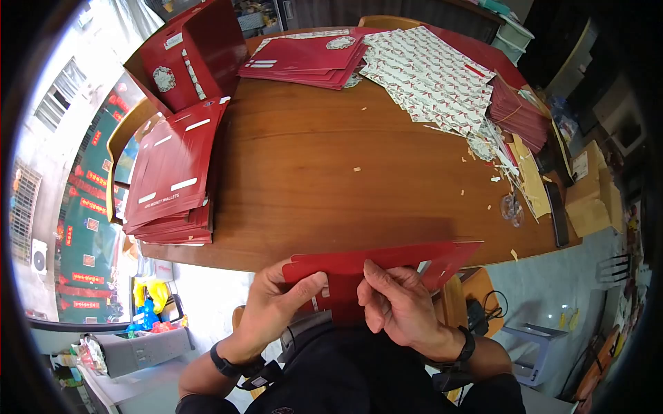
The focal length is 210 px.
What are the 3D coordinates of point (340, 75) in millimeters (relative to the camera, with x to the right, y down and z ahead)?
(13, -274, 348)

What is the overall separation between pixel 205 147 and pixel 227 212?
116mm

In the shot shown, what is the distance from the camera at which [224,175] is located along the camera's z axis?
33.8 cm

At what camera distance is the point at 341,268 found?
0.250m

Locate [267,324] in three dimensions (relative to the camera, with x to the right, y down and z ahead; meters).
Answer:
(-0.072, 0.118, 0.202)

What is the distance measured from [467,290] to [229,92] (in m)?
0.871

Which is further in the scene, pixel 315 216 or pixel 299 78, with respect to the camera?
pixel 299 78

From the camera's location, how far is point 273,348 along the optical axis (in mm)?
909

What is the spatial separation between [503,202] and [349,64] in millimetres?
404

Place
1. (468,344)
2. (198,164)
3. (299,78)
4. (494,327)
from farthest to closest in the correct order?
1. (494,327)
2. (299,78)
3. (198,164)
4. (468,344)

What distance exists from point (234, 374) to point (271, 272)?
0.579 feet

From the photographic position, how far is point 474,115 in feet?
1.087

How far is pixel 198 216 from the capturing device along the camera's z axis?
27.1cm

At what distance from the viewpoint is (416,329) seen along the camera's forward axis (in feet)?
0.684

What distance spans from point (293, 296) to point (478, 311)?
2.055 feet

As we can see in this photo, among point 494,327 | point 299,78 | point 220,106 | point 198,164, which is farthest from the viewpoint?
point 494,327

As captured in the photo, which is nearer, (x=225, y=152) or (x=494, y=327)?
(x=225, y=152)

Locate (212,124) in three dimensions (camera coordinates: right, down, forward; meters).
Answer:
(-0.215, -0.162, 0.307)

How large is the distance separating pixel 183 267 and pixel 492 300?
1595 mm

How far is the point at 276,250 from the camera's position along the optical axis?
0.305 metres

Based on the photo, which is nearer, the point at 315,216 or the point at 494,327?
the point at 315,216

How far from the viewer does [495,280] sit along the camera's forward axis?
35.79 inches

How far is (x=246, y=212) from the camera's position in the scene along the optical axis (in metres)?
0.321
